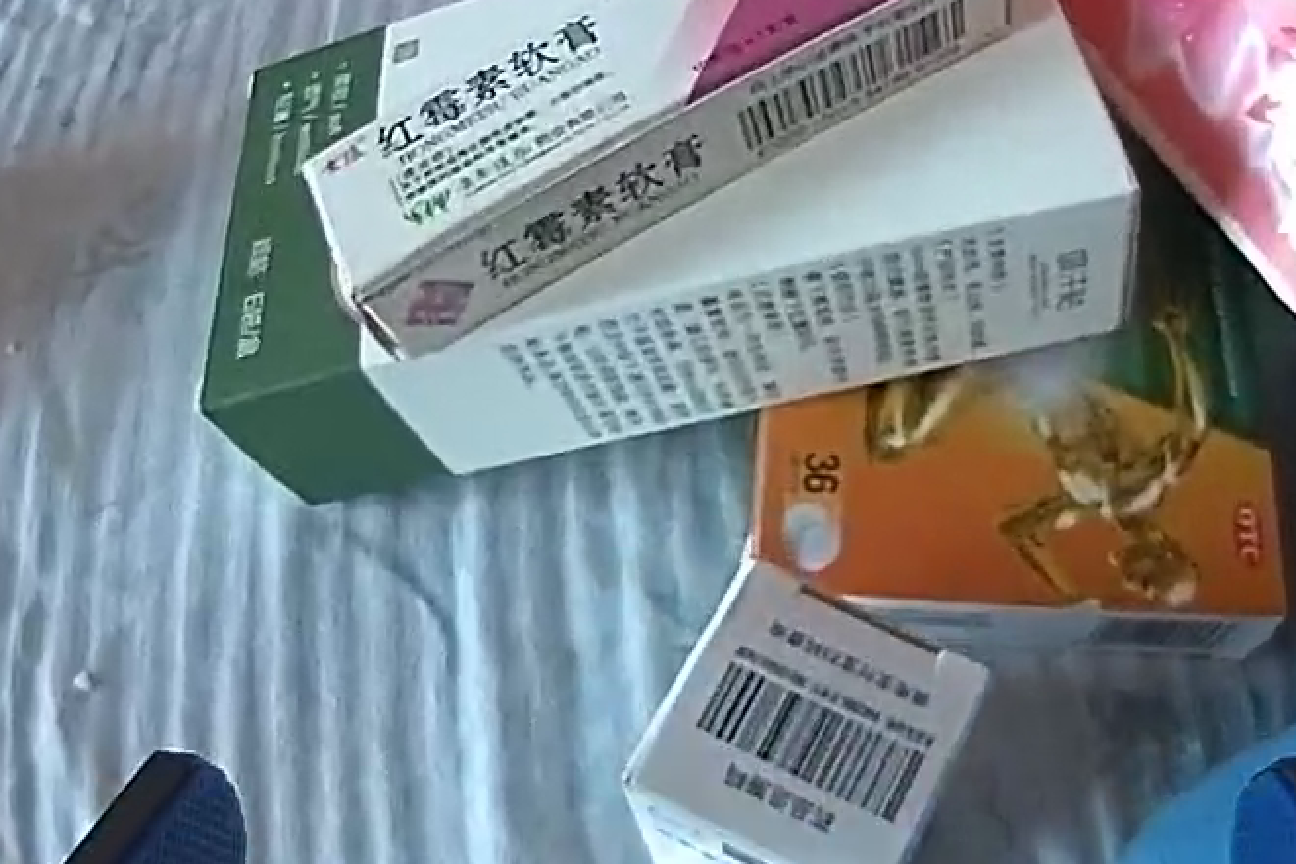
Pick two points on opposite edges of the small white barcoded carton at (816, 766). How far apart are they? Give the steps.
True size ≈ 3.0 cm
Endpoints: (669, 692), (930, 823)
Size in the image = sqrt((930 - 669)^2 + (823 - 692)^2) = 292 px
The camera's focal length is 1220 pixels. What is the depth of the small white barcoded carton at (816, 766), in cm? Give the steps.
Depth = focal length * true size / size in the image = 1220 * 3.0 / 292 = 12.5 cm
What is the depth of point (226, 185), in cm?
23.2
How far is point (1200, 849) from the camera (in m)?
0.144
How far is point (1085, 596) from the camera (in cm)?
17.5
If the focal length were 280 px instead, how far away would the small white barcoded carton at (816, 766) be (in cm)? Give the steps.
Depth = focal length * true size / size in the image = 280 * 3.0 / 292 = 2.9 cm
